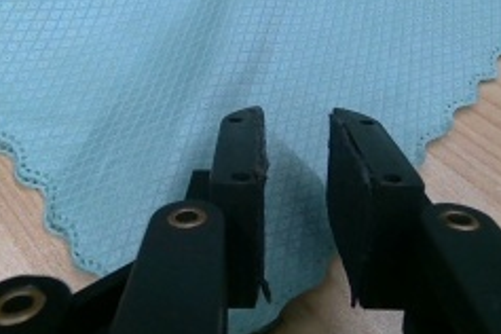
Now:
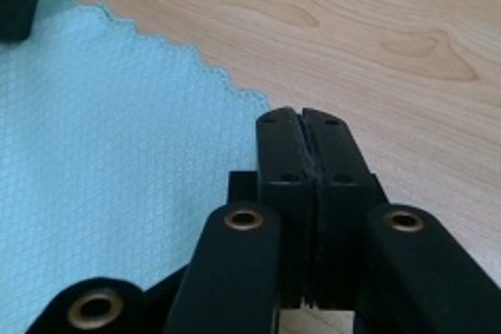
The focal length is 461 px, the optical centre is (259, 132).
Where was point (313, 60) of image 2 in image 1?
out of view
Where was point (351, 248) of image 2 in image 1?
on the gripper
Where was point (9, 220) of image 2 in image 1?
out of view
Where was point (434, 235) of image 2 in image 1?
on the gripper
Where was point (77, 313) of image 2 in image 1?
on the gripper
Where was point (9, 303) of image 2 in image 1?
out of view
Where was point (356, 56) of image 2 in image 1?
out of view
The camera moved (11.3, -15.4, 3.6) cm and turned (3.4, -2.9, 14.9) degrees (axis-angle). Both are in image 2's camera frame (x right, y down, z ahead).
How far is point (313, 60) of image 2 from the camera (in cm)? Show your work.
In image 1: out of view, so can't triangulate
Estimated depth ~ 18.7 cm
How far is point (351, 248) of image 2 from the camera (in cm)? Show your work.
In image 1: it moves with the camera, so can't triangulate
Estimated depth ~ 7.9 cm
